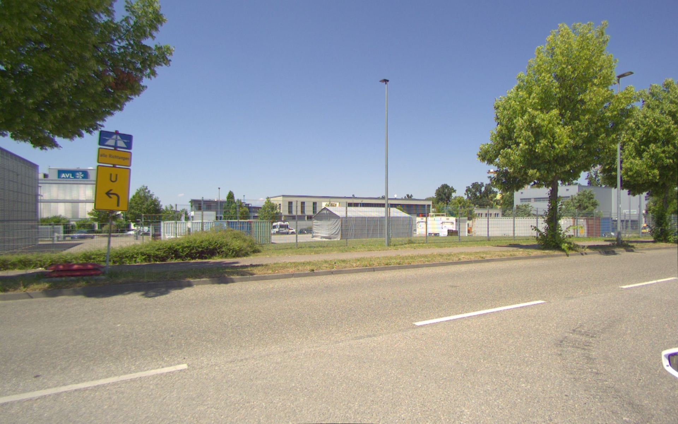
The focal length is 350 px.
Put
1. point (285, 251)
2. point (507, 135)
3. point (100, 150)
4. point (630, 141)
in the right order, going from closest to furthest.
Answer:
point (100, 150) < point (285, 251) < point (507, 135) < point (630, 141)

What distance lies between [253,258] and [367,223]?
36.2m

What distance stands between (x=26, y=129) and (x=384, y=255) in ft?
28.8

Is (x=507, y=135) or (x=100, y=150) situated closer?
(x=100, y=150)

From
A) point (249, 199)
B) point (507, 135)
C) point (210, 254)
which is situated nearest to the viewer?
point (210, 254)

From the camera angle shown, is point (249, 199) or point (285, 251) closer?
point (285, 251)

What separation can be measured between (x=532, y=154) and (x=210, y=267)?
12.1m

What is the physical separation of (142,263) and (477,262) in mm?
9637

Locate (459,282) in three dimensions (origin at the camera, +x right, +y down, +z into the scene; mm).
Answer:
(2503, 1398, 7408)

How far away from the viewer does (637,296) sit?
645 cm

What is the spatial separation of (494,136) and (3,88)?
16.0 m

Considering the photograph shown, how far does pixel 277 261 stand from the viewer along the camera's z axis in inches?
348

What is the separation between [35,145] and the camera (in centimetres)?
741

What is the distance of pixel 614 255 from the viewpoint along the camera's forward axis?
12793 mm

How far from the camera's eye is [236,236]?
41.3 ft

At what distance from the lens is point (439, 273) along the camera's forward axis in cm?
837

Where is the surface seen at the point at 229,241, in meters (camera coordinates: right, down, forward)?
(-3.82, 0.89, 11.80)

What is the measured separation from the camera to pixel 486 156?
16.2 m

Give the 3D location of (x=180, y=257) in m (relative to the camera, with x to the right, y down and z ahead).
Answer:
(-5.12, 1.31, 11.03)

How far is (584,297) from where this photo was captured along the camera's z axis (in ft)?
20.9

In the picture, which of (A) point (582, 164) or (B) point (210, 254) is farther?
(A) point (582, 164)

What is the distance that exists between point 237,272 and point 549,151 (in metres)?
12.3

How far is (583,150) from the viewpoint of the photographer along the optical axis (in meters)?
14.1
